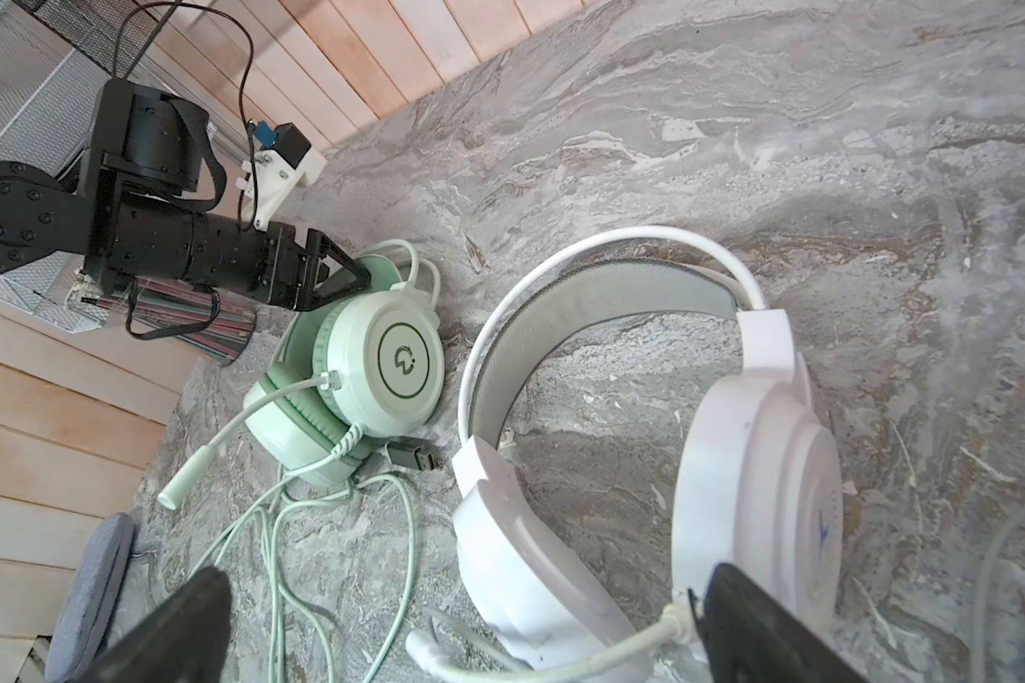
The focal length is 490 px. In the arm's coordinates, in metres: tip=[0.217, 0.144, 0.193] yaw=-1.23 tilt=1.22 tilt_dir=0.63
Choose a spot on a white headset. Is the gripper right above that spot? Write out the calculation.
White headset: pixel (755, 514)
Where the gripper would land: (612, 628)
Error right in the image ≈ 0.043 m
Error up in the image ≈ 0.026 m
Image right, in the arm's axes = (cos(yaw), sin(yaw)) = (cos(-1.23), sin(-1.23)) = (0.334, -0.942)
Image up, in the arm's axes = (-sin(yaw), cos(yaw)) = (0.942, 0.334)
Move = error right × image right + error up × image up = 0.043 × (0.334, -0.942) + 0.026 × (0.942, 0.334) = (0.039, -0.032) m
Target = tip + move = (0.217, 0.144) + (0.039, -0.032) = (0.256, 0.112) m
Length of the move = √(0.039² + (-0.032)²) = 0.050 m
Lined up (within 0.02 m)? 0.050 ≥ 0.02, so no
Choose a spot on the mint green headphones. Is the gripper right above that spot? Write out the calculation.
Mint green headphones: pixel (369, 339)
Where the gripper would land: (612, 628)
Error right in the image ≈ -0.156 m
Error up in the image ≈ 0.176 m
Image right, in the arm's axes = (cos(yaw), sin(yaw)) = (cos(-1.23), sin(-1.23)) = (0.334, -0.942)
Image up, in the arm's axes = (-sin(yaw), cos(yaw)) = (0.942, 0.334)
Move = error right × image right + error up × image up = -0.156 × (0.334, -0.942) + 0.176 × (0.942, 0.334) = (0.114, 0.206) m
Target = tip + move = (0.217, 0.144) + (0.114, 0.206) = (0.331, 0.350) m
Length of the move = √(0.114² + 0.206²) = 0.235 m
Lined up (within 0.02 m)? 0.235 ≥ 0.02, so no
